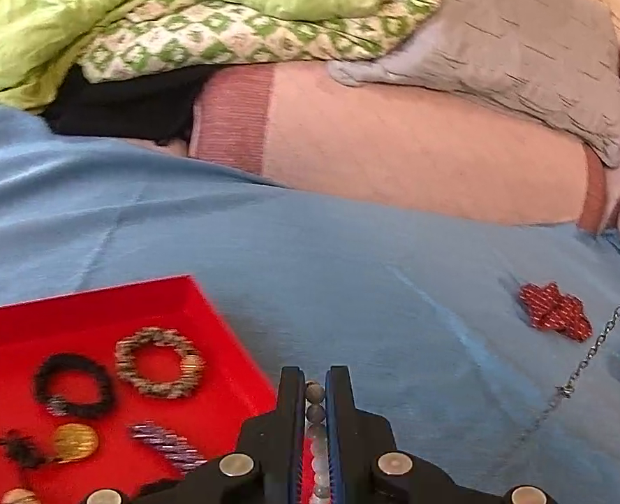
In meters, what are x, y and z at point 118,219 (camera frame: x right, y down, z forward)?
(-0.200, -0.035, 0.416)

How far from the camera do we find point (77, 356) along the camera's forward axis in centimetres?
25.2

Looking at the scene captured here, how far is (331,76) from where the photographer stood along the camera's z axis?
60.5 centimetres

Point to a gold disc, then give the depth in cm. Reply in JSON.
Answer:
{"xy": [76, 440], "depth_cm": 20.3}

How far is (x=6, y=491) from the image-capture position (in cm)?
16.2

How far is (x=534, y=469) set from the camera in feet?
0.87

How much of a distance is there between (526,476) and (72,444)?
0.31 metres

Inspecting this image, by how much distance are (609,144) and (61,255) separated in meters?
0.97

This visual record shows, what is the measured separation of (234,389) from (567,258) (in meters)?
0.60

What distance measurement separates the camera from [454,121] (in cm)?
65.1

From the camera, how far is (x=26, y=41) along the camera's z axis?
44.4cm

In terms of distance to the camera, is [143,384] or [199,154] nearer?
[143,384]

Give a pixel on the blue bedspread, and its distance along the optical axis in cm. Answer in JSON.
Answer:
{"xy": [179, 235], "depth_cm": 42.9}

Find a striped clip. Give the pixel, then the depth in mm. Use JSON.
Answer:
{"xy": [168, 444], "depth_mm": 220}

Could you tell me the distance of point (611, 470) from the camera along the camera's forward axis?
0.27 m

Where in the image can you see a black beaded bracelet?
(72, 386)

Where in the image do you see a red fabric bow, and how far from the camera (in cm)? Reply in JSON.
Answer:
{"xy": [558, 310], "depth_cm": 42.1}

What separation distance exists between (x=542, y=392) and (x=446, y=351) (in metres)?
0.10

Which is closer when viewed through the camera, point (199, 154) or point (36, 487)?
point (36, 487)

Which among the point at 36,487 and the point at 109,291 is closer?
the point at 36,487

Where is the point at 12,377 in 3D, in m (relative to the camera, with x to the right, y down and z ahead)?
(-0.197, 0.080, 0.224)

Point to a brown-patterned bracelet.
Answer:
(158, 372)

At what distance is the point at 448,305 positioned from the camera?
0.43 m
